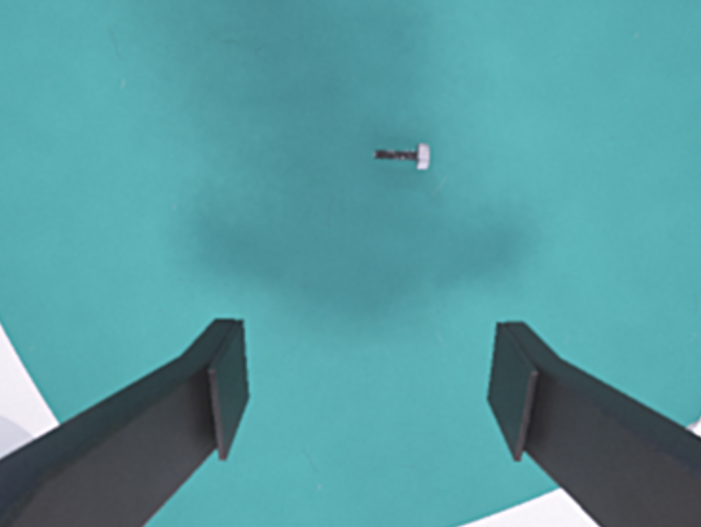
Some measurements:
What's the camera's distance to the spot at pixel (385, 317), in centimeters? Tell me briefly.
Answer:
Somewhere near 21.0 cm.
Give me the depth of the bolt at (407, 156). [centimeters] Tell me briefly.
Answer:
About 18.5 cm from the camera.
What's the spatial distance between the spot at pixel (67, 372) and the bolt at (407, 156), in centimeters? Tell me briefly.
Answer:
Around 18.6 cm, point to point.
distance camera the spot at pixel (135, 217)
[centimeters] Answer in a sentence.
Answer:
It's 19.6 cm away.
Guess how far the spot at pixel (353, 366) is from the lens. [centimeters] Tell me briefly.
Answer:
About 21.7 cm from the camera.
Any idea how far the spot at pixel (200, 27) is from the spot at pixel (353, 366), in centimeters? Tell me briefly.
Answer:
Looks like 15.3 cm.
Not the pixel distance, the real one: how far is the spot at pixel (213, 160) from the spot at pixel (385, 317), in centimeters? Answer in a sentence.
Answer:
I'd say 9.4 cm.
